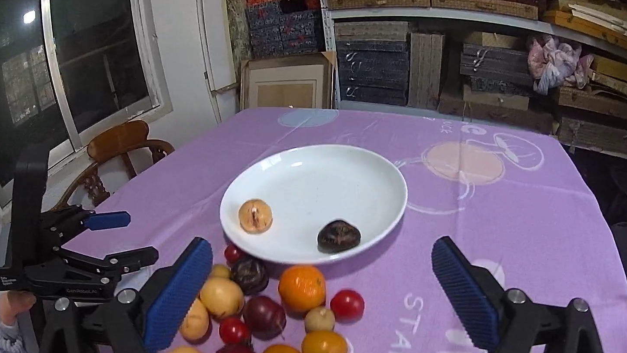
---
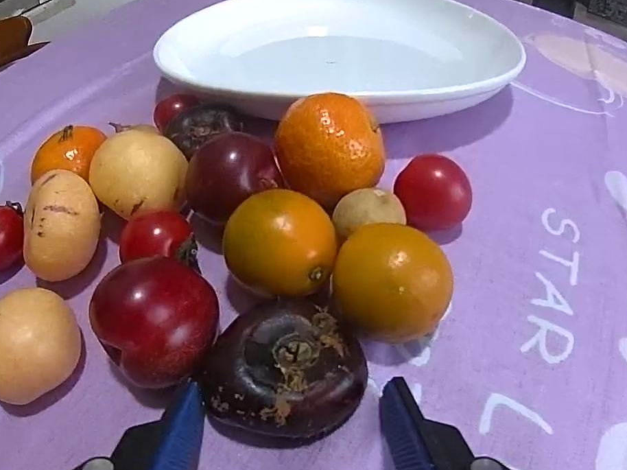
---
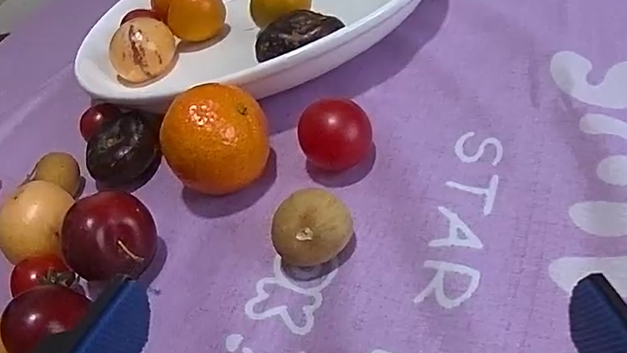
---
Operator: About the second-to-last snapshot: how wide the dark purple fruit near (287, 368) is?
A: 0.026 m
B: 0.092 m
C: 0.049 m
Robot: C
